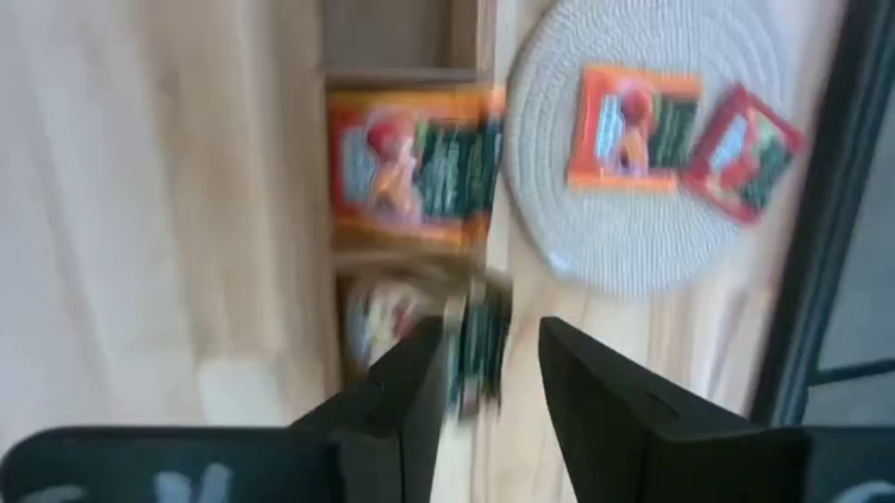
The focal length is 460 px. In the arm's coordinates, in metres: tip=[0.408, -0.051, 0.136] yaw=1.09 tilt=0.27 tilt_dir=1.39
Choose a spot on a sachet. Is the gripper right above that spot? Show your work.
Sachet: pixel (476, 343)
Where the gripper would land: (413, 231)
Error right in the picture ≈ 0.025 m
Error up in the picture ≈ -0.050 m
Picture right, in the arm's axes = (cos(yaw), sin(yaw)) = (cos(1.09), sin(1.09)) = (0.462, 0.887)
Picture up, in the arm's axes = (-sin(yaw), cos(yaw)) = (-0.887, 0.462)
Move = error right * picture right + error up * picture up = 0.025 * (0.462, 0.887) + (-0.050) * (-0.887, 0.462) = (0.056, -0.001) m
Goal = tip + move = (0.408, -0.051) + (0.056, -0.001) = (0.464, -0.052) m
Length of the move = sqrt(0.056^2 + (-0.001)^2) = 0.056 m
Lined up (within 0.02 m)? 0.056 >= 0.02, so no
